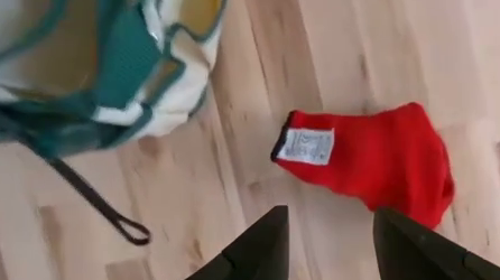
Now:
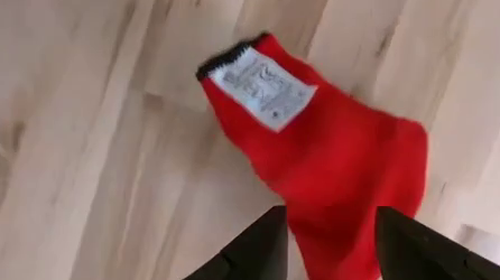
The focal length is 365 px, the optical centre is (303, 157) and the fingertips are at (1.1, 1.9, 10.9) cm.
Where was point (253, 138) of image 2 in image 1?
[319, 174]
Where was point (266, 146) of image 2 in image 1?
[327, 175]
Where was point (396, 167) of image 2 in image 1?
[411, 140]
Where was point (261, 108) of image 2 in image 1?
[313, 157]
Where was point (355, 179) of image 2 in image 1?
[389, 162]
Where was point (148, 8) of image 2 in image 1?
[222, 139]
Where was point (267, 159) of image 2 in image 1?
[333, 181]
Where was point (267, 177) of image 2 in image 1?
[339, 190]
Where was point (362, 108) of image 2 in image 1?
[369, 118]
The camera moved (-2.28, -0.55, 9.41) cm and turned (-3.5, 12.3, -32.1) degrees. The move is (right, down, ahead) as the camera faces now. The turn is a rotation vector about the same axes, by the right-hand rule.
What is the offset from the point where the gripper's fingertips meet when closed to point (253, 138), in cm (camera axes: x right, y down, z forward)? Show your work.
Same point in image 1: (319, 174)
Lens distortion: small, but there's too little parallax to triangulate reliably
Depth by eye ≈ 14.6 cm
Right of the camera = (x − centre x) × depth ÷ focal length = (253 − 303) × 14.6 ÷ 365 = -2.0 cm
Down from the camera = (y − centre y) × depth ÷ focal length = (138 − 157) × 14.6 ÷ 365 = -0.8 cm
Offset = (right, down, depth) − fingertips = (-2.0, -0.8, 14.6) − (1.1, 1.9, 10.9) = (-3.1, -2.7, 3.7) cm
Between the fingers? no
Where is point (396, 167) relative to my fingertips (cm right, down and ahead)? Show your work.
Same point in image 1: (411, 140)
Lens distortion: small
Without the rotation = (411, 140) rotated by (3.5, -12.3, 32.1) degrees = (332, 157)
Parallax in x = 332 − 396 = -64 px
Pixels from centre = 332 − 303 = 29 px
Depth = (focal length × move right − pixels from centre × move ahead) ÷ parallax = (365 × (-2.28) − 29 × 9.41) ÷ (-64) = (-832.2 − 272.89) ÷ (-64) = -1105.09 ÷ (-64) = 17.3 cm
Right of the camera = (x − centre x) × depth ÷ focal length = (396 − 303) × 17.3 ÷ 365 = 4.4 cm
Down from the camera = (y − centre y) × depth ÷ focal length = (167 − 157) × 17.3 ÷ 365 = 0.5 cm
Offset = (right, down, depth) − fingertips = (4.4, 0.5, 17.3) − (1.1, 1.9, 10.9) = (3.3, -1.4, 6.4) cm
Between the fingers? no
